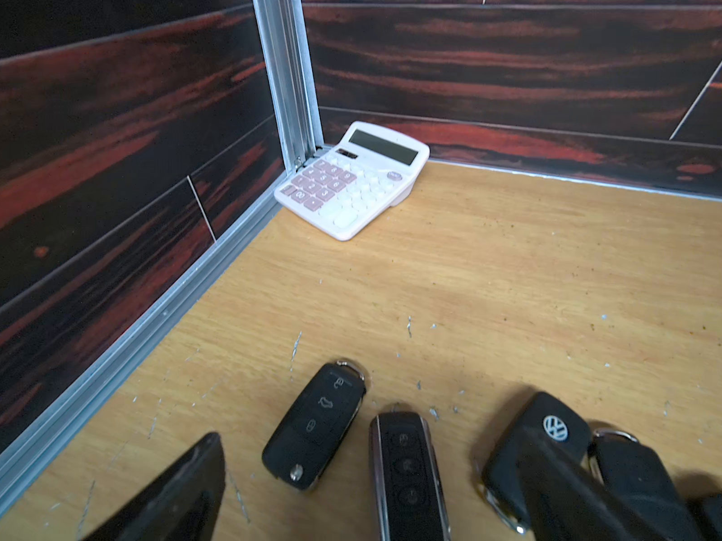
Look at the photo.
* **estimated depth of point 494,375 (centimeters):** 20
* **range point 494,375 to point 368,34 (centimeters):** 38
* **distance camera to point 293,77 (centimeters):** 41
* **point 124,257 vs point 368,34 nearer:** point 124,257
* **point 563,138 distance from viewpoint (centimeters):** 36
